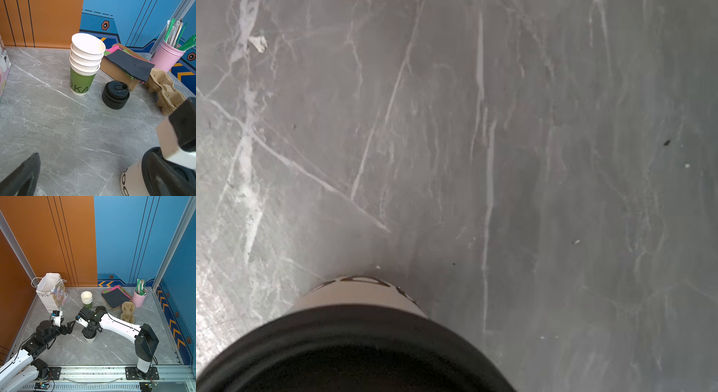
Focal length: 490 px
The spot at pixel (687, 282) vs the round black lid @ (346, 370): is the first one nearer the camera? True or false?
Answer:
false
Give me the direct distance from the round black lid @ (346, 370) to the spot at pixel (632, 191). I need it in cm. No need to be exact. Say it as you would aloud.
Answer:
seventeen centimetres
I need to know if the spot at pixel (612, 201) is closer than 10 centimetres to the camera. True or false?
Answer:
false
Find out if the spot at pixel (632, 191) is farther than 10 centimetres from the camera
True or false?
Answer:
true
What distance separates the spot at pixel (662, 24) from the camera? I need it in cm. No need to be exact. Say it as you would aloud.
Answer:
twenty-two centimetres
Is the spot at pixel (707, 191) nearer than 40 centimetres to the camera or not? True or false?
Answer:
true
